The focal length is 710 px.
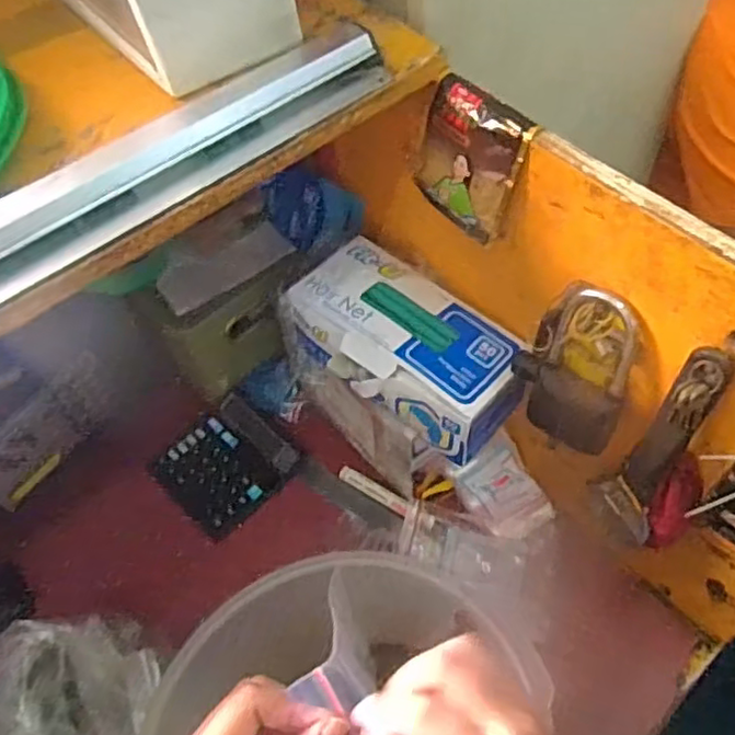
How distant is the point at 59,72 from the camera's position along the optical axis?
49.4 cm

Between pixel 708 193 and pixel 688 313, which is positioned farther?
pixel 708 193

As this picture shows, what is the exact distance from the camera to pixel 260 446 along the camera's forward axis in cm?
80.0

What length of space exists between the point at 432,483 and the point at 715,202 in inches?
19.25

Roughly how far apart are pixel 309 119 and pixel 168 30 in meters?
0.095

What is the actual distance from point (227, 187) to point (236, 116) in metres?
0.046

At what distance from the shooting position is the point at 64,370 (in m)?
0.735

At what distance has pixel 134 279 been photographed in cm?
73.3

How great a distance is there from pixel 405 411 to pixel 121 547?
15.48 inches

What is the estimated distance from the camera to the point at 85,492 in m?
0.797

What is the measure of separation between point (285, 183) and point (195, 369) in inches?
8.87

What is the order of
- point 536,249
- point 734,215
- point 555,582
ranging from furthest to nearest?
1. point 734,215
2. point 555,582
3. point 536,249

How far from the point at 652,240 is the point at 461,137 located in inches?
6.07

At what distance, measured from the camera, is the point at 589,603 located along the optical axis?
69.2cm

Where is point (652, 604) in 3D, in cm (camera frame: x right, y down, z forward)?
(27.8, 22.8, 66.7)

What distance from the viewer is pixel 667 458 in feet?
1.653

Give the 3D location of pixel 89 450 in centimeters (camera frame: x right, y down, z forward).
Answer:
(-28.2, 8.5, 78.4)

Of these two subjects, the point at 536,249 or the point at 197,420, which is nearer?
the point at 536,249

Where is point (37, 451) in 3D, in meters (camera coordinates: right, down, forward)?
(-0.316, 0.081, 0.745)

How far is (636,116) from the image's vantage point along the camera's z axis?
798mm

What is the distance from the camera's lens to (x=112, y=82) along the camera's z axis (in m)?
0.489

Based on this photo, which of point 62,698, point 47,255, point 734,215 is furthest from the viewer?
point 734,215
